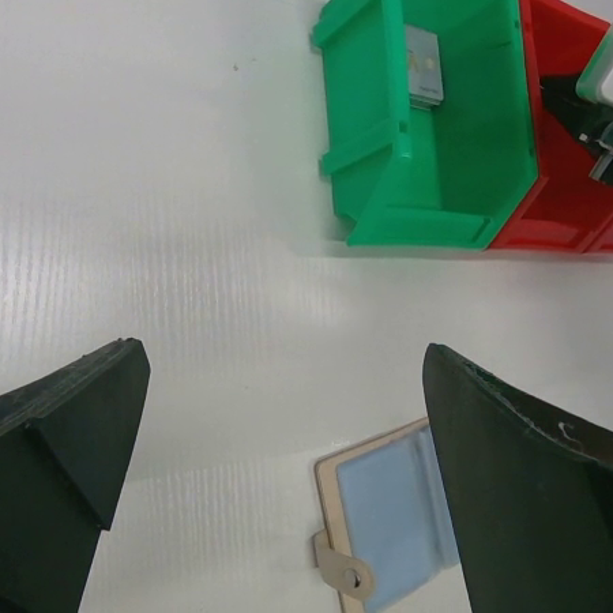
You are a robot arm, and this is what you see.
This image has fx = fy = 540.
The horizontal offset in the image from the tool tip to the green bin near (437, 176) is eleven centimetres to the right.
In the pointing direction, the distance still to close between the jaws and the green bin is twenty-four centimetres.
